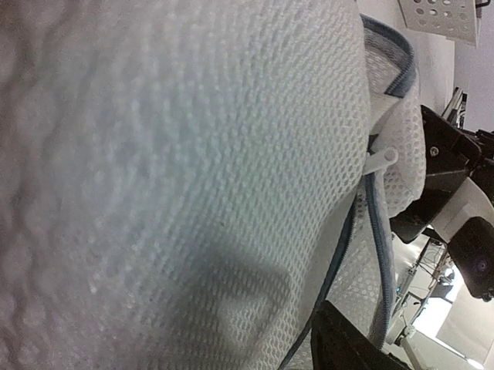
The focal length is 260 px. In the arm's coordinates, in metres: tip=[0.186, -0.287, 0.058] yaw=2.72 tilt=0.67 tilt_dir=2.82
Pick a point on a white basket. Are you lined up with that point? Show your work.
White basket: pixel (421, 15)
Where the gripper would land if it went straight down: (176, 252)
Offset right in the picture ~ 0.251 m
Offset up in the picture ~ 0.171 m
Picture right, in the arm's axes = (cos(yaw), sin(yaw)) = (cos(2.72), sin(2.72)) = (-0.912, 0.409)
Picture up, in the arm's axes = (-sin(yaw), cos(yaw)) = (-0.409, -0.912)
Move = offset right * picture right + offset up * picture up = 0.251 * (-0.912, 0.409) + 0.171 * (-0.409, -0.912) = (-0.299, -0.053) m
Goal = tip + move = (0.186, -0.287) + (-0.299, -0.053) = (-0.113, -0.340) m
Length of the move = sqrt((-0.299)**2 + (-0.053)**2) = 0.304 m
Lined up (within 0.02 m)? 0.304 >= 0.02, so no
